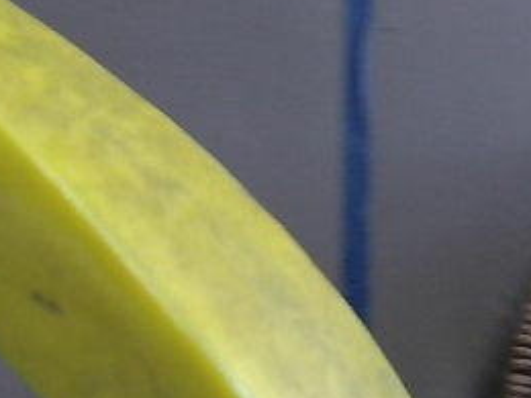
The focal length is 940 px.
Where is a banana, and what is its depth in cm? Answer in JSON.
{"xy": [215, 374], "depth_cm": 10.3}
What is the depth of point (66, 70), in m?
0.116
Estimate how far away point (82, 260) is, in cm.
10.4
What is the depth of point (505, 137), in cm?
34.2
